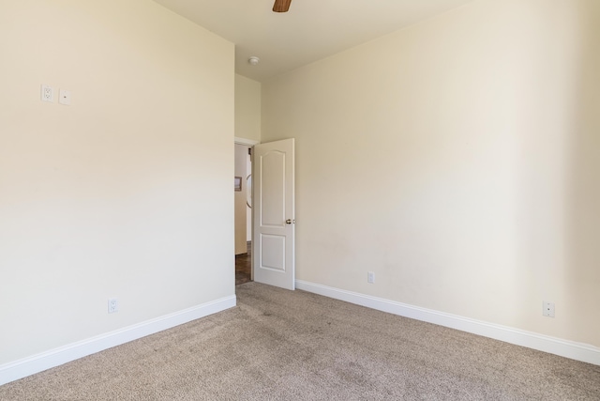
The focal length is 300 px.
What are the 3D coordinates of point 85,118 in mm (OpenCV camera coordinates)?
(-1666, -634, 2299)

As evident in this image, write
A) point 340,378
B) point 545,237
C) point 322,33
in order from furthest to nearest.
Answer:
point 322,33 → point 545,237 → point 340,378

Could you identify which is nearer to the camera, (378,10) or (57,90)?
(57,90)

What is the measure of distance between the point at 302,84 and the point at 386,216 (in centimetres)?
210

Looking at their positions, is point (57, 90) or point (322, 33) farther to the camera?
point (322, 33)

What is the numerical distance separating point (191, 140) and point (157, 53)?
83 centimetres

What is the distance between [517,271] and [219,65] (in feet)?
11.6

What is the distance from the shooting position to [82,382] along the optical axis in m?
1.95

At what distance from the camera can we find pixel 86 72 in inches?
91.0

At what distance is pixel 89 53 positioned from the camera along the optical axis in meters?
2.32

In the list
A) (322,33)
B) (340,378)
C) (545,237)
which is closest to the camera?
(340,378)

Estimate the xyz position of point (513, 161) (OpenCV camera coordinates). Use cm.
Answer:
(181, -33, 251)

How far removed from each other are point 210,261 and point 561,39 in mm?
3677

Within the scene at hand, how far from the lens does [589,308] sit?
2.23 metres

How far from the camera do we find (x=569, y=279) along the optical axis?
2.29 m

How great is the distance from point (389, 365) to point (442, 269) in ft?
3.80

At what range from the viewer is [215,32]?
10.4ft

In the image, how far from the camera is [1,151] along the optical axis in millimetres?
1927

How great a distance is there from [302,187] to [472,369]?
8.67 feet

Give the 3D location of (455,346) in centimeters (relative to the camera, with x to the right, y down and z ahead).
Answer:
(129, 121, 246)

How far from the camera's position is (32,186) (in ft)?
6.72

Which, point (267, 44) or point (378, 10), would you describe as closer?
point (378, 10)

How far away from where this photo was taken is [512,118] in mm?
2508
